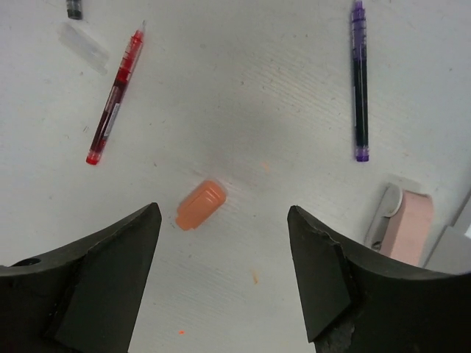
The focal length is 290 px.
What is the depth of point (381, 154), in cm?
23.0
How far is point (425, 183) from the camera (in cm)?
23.2
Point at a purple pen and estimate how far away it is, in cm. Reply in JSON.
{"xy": [359, 81], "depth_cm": 21.2}
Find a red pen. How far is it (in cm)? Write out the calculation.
Location: (114, 99)
Opposite edges: (90, 164), (141, 29)
Size in the image = sqrt((141 - 90)**2 + (164 - 29)**2) = 144 px
True size ~ 11.7 cm
Distance from the camera = focal length * true size / size in the image = 290 * 11.7 / 144 = 23.6 cm
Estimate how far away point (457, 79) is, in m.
0.21
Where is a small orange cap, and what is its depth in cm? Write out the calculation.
Location: (200, 205)
Opposite edges: (178, 225), (220, 185)
Size in the image = sqrt((220 - 178)**2 + (225 - 185)**2) = 58 px
True size ~ 5.0 cm
Distance from the camera = focal length * true size / size in the image = 290 * 5.0 / 58 = 25.0 cm
